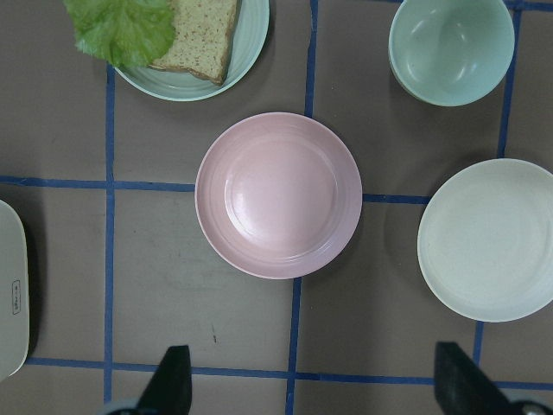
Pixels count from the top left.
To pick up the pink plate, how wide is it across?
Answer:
Looks like 19.9 centimeters.
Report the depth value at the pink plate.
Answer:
I'd estimate 49.9 centimeters.
